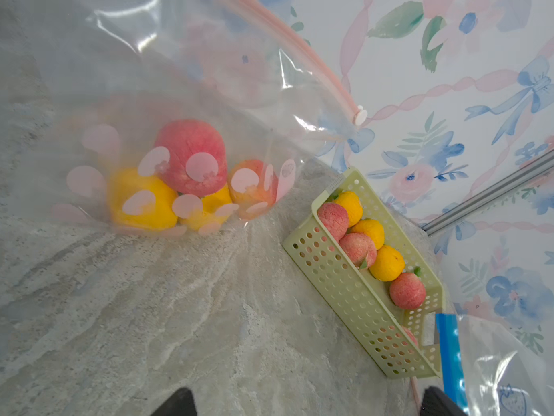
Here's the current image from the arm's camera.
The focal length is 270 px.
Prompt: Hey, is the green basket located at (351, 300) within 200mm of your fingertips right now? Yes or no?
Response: no

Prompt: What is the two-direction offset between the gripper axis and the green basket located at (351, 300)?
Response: right by 59mm, then down by 150mm

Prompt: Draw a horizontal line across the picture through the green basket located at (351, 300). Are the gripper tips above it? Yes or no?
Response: no

